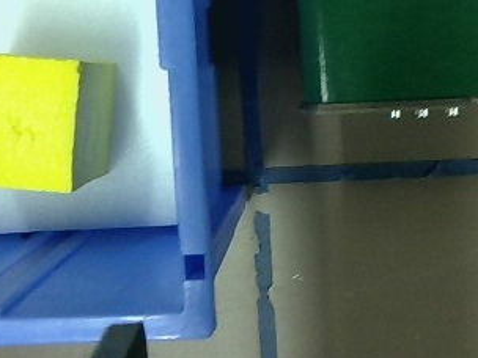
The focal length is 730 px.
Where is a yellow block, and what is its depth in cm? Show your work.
Location: (32, 115)
Opposite edges: (26, 189), (35, 58)
Apparent span = sqrt((35 - 26)**2 + (189 - 58)**2) = 131 px
Physical span ~ 6.2 cm
Distance = focal length * physical span / apparent span = 730 * 6.2 / 131 = 34.5 cm
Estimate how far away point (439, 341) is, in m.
0.431
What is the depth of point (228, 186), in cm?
42.7
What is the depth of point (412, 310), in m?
0.430
